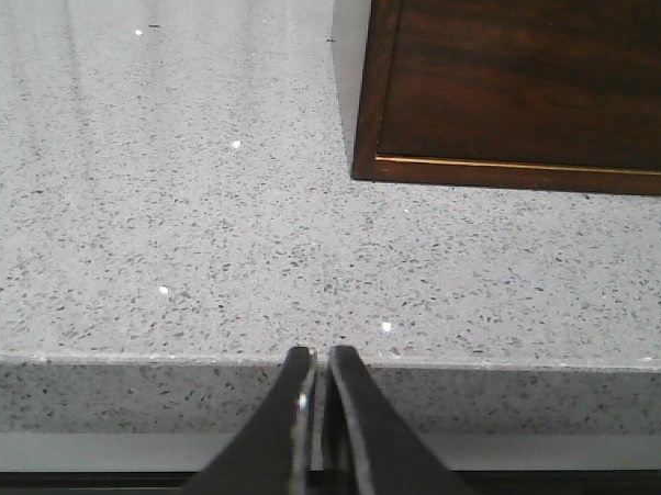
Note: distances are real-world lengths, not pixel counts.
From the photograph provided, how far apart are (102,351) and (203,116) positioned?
0.195 m

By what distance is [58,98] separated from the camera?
342 mm

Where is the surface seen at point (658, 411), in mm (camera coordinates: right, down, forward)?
(120, 60, 202)

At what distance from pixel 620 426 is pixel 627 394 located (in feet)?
0.053

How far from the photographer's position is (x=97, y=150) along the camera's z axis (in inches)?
11.42

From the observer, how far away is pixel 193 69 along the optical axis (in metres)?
0.403

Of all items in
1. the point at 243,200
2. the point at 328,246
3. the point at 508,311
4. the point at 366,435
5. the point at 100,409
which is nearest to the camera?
the point at 366,435

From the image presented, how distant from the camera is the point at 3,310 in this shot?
193 millimetres

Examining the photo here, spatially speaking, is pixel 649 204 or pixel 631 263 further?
pixel 649 204

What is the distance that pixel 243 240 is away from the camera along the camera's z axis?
0.773 feet

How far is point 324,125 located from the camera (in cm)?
34.0

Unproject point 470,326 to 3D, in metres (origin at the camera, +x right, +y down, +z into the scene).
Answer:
(0.052, 0.029, 0.204)

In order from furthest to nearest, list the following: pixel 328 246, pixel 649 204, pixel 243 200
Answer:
1. pixel 649 204
2. pixel 243 200
3. pixel 328 246

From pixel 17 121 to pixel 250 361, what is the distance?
0.755 ft

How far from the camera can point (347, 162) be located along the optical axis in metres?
0.301

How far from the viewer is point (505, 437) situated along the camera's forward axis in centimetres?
20.5

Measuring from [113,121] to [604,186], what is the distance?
0.279 m

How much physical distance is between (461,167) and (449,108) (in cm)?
3.3

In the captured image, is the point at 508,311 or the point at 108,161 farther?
the point at 108,161

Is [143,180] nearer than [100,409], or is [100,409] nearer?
[100,409]

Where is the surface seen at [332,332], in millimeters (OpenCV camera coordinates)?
(1, 31, 197)

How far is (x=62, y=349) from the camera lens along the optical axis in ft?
0.591

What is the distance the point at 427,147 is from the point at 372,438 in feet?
0.712
